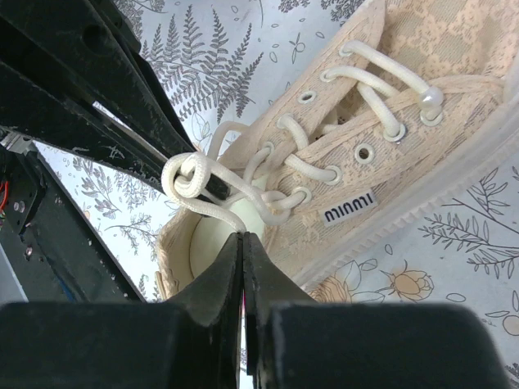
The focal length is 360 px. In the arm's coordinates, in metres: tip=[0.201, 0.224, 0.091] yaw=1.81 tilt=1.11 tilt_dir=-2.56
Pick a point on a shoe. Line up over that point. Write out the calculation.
Shoe: at (436, 81)
Where the gripper would land: (270, 240)
Offset right in the image ~ 0.073 m
Offset up in the image ~ 0.063 m
Image right, in the arm's axes = (cos(yaw), sin(yaw)) = (cos(1.81), sin(1.81)) = (-0.237, 0.972)
Image up, in the arm's axes = (-sin(yaw), cos(yaw)) = (-0.972, -0.237)
Move = offset right * image right + offset up * image up = 0.073 * (-0.237, 0.972) + 0.063 * (-0.972, -0.237) = (-0.079, 0.056) m
Target = tip + move = (0.201, 0.224) + (-0.079, 0.056) = (0.122, 0.280) m
Length of the move = sqrt((-0.079)**2 + 0.056**2) = 0.097 m
Lined up already (within 0.02 m)? 0.097 >= 0.02, so no
